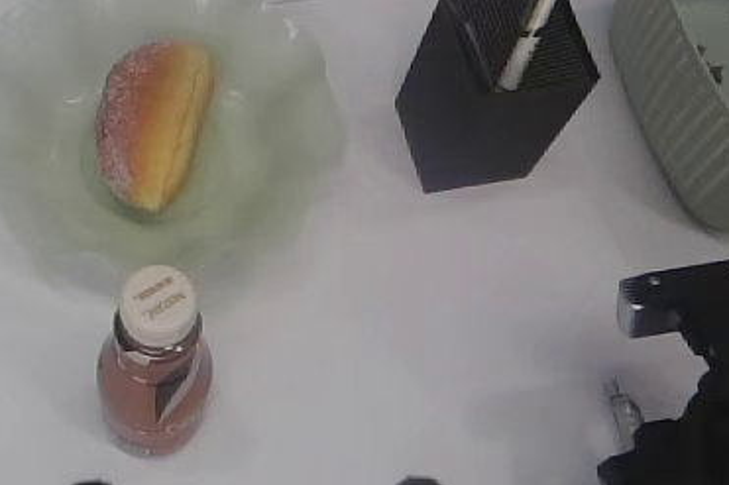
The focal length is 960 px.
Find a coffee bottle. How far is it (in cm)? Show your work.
Location: (156, 358)
Endpoints: (99, 360), (211, 360)
Apparent size = 211 - 99 = 112 px
Actual size ~ 5.2 cm
Depth = focal length * actual size / apparent size = 960 * 5.2 / 112 = 44.6 cm
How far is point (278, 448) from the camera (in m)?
0.540
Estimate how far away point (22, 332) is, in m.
0.553
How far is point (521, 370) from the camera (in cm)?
57.1
